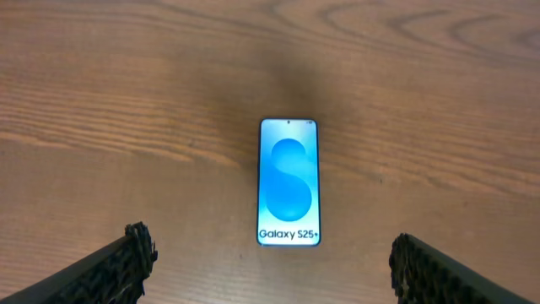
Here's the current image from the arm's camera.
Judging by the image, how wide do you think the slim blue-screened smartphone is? 7.2 cm
